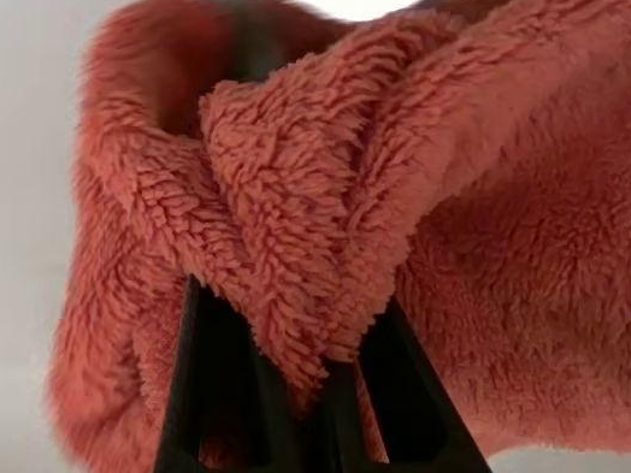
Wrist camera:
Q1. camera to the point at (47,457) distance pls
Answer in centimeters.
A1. Looks like 20.8 centimeters.

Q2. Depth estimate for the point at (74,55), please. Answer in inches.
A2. I'd say 7.1 inches.

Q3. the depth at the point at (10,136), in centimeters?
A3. Close to 18.9 centimeters.

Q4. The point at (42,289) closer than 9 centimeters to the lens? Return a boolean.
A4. False

